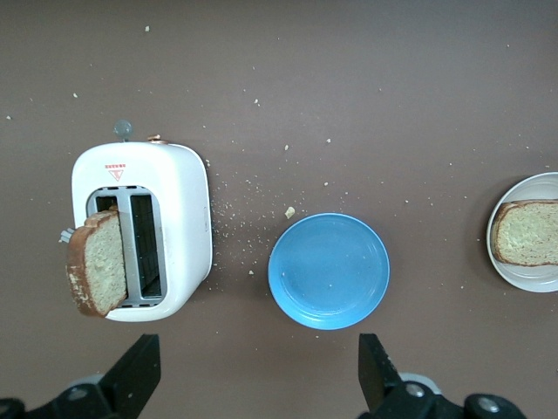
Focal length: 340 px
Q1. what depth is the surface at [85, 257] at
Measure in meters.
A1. About 0.335 meters.

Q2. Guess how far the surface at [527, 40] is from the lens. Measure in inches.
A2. About 20.4 inches.

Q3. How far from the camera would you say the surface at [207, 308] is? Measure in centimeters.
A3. About 58.7 centimeters.

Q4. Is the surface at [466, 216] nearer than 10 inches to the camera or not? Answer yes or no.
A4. No.

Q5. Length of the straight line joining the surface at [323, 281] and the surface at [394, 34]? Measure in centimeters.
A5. About 40.8 centimeters.

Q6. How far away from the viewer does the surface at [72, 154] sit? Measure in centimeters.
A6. About 54.6 centimeters.

